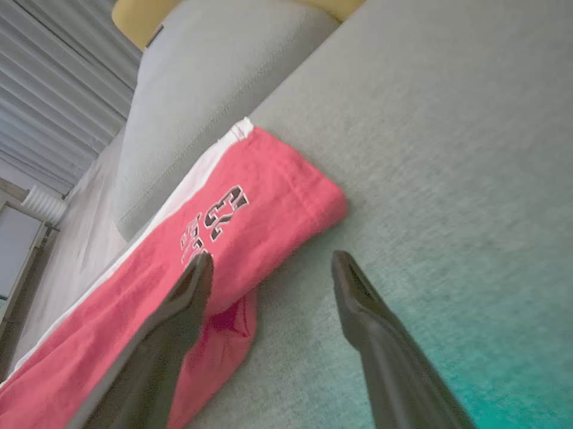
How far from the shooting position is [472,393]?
0.085 metres

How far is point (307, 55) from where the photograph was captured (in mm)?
486

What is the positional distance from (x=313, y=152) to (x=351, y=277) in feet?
0.370

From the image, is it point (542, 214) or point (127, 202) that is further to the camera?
point (127, 202)

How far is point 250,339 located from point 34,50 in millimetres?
3930

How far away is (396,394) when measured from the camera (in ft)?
0.198

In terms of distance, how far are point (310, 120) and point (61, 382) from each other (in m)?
0.236

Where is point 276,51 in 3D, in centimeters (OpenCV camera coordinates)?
(-1.7, -25.7, 48.3)

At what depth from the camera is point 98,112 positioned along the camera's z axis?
3227 millimetres

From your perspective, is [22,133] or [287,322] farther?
[22,133]

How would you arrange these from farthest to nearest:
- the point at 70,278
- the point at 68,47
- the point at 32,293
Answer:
the point at 68,47 → the point at 32,293 → the point at 70,278

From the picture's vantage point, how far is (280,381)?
11.9 cm

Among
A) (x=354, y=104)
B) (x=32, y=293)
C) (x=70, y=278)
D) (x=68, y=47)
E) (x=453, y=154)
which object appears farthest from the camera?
(x=68, y=47)

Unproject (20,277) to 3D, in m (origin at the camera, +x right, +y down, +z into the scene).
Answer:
(-2.040, 0.476, 2.059)

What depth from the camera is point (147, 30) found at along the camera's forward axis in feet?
7.543

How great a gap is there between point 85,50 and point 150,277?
3.727 meters

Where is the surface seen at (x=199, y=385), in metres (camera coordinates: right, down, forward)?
(-0.041, 0.081, 0.129)

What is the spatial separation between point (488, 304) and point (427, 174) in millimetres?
60

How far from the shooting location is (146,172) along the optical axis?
0.538 m

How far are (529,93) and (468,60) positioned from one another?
0.136 feet

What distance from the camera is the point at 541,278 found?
0.091 m

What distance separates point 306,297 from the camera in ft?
0.439
